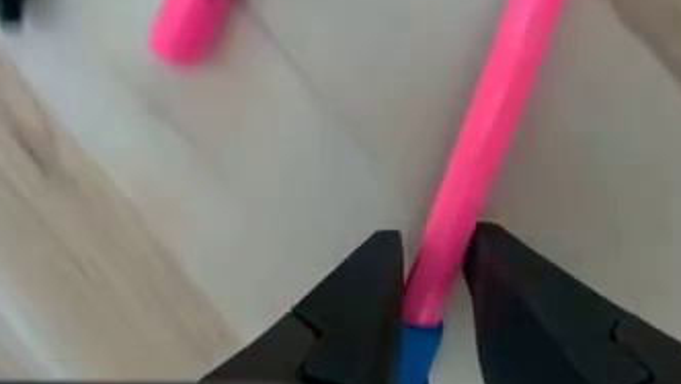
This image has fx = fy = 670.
[INFO] move to the long thin pink pencil @ x=530, y=13 in tool frame: 8 millimetres to the right; 43 millimetres up; 16 millimetres back
